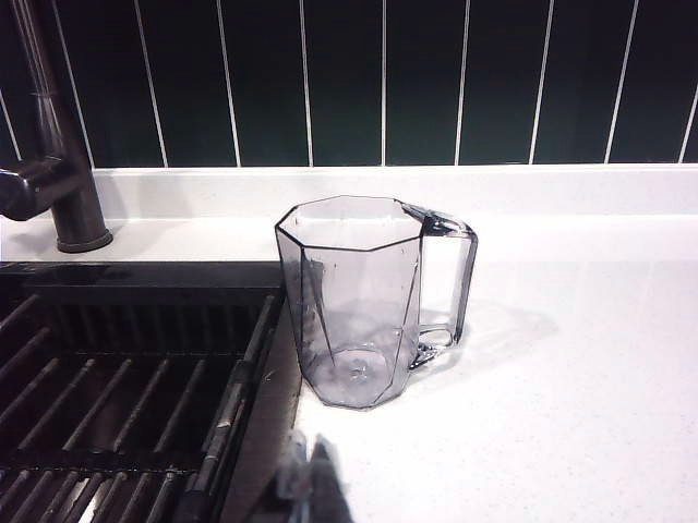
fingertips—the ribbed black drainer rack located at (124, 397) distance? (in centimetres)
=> 34.2 centimeters.
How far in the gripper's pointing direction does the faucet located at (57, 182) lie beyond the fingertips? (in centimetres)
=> 32.7 centimeters.
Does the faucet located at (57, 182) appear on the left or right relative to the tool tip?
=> Left.
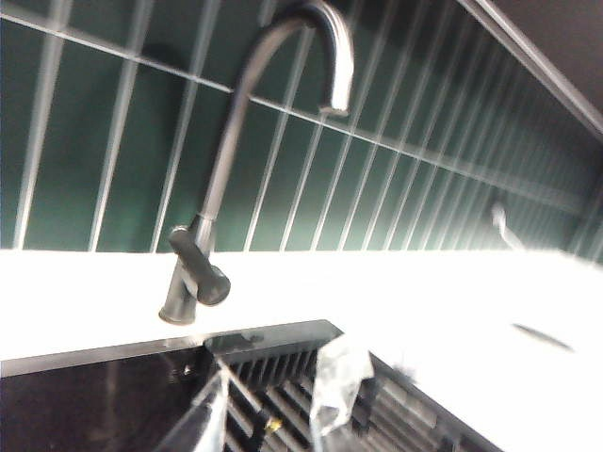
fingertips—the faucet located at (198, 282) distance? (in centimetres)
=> 38.7 centimeters.
